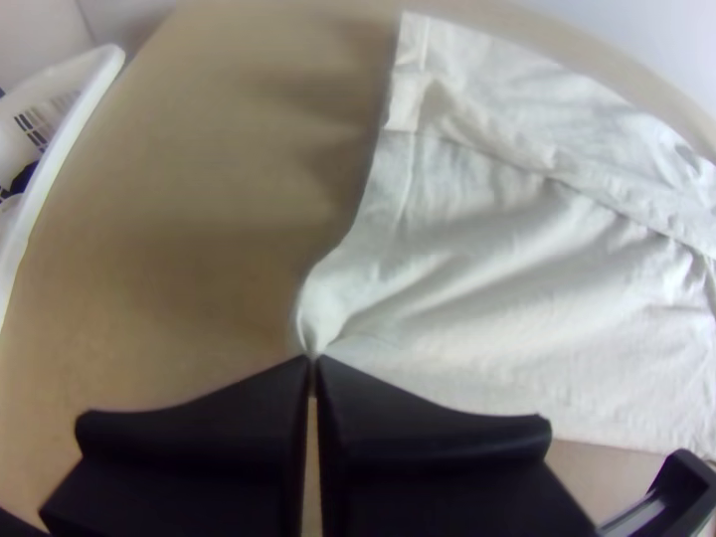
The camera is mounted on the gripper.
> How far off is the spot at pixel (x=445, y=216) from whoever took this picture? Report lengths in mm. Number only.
174
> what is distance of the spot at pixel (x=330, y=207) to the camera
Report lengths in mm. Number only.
176
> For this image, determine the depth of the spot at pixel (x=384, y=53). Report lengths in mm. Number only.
227
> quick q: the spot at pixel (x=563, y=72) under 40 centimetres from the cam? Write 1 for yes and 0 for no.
1
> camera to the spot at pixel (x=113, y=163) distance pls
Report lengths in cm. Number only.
18.7
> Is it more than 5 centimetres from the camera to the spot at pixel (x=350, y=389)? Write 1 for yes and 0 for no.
1
